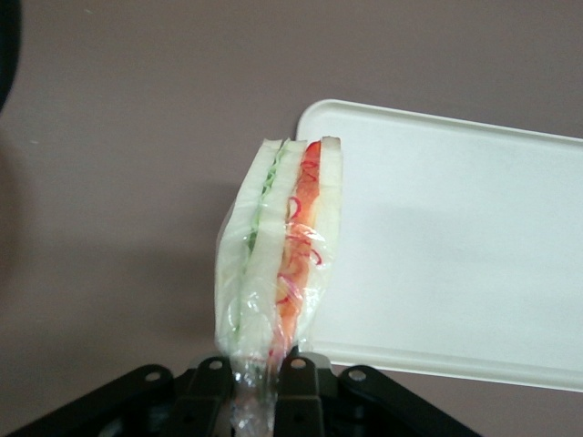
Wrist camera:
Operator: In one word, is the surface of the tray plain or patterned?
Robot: Plain
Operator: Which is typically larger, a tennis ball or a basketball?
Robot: A basketball is typically larger than a tennis ball.
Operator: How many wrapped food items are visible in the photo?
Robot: One wrapped item
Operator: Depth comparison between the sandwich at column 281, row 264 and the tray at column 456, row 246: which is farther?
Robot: The tray.
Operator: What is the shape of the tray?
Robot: The tray appears rectangular with rounded corners.
